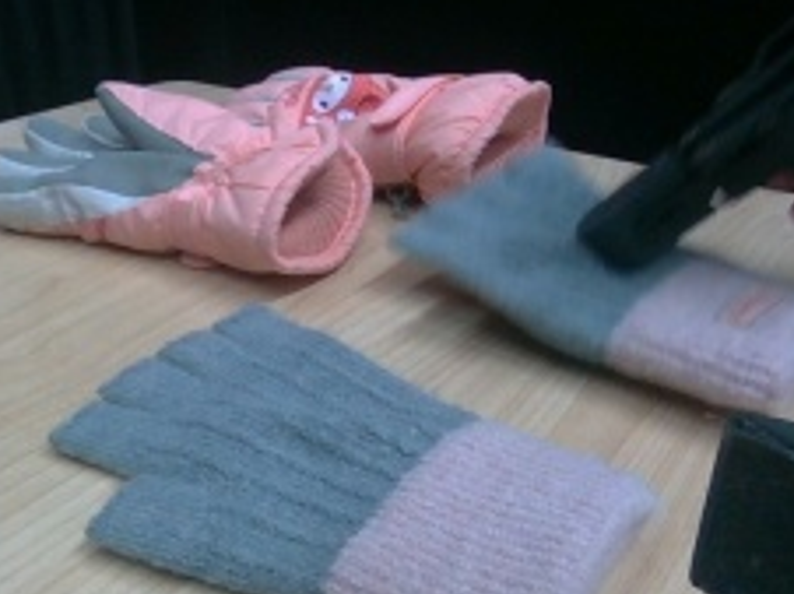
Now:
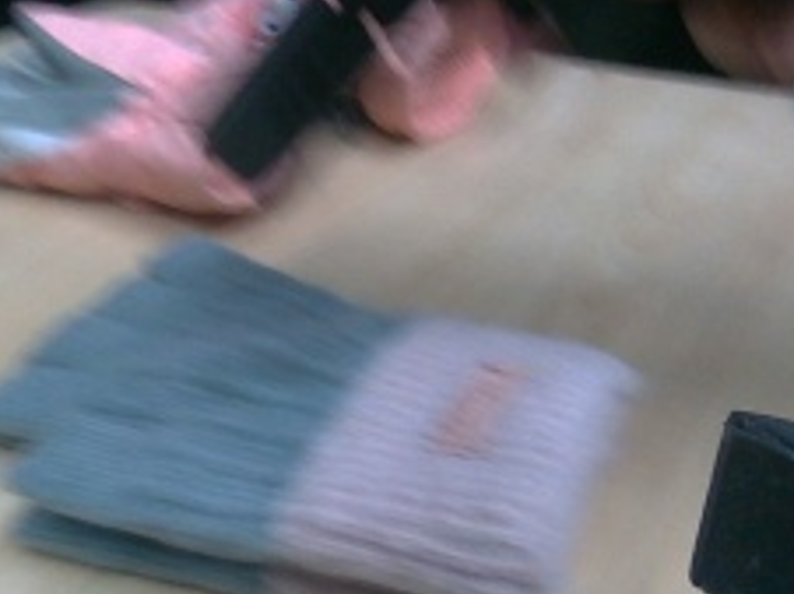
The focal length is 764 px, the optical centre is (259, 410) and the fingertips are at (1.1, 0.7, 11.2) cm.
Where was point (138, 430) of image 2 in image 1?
[199, 477]
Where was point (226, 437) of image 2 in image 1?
[284, 498]
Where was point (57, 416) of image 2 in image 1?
[125, 451]
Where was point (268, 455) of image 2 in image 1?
[322, 522]
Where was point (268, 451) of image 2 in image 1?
[323, 519]
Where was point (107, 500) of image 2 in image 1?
[171, 539]
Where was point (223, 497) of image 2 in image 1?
[277, 555]
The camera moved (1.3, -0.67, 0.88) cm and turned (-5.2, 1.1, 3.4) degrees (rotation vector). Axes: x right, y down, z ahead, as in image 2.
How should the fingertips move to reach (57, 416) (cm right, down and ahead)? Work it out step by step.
Same point in image 1: (125, 451)
Lens distortion: small
Without the rotation = (125, 451) rotated by (5.2, -1.1, -3.4) degrees = (111, 390)
Disparity in x = 111 - 57 = 54 px
Pixels from centre = 111 - 259 = -148 px
Depth = (focal length * move right - pixels from centre * move ahead) / disparity = (764 * 1.3 - (-148) * 0.88) / 54 = (993.2 - (-130.24)) / 54 = 1123.44 / 54 = 20.8 cm
Right of the camera = (x - centre x) * depth / focal length = (57 - 259) * 20.8 / 764 = -5.5 cm
Down from the camera = (y - centre y) * depth / focal length = (416 - 410) * 20.8 / 764 = 0.2 cm
Offset = (right, down, depth) - fingertips = (-5.5, 0.2, 20.8) - (1.1, 0.7, 11.2) = (-6.6, -0.5, 9.6) cm
Is that point where the fingertips would close? no
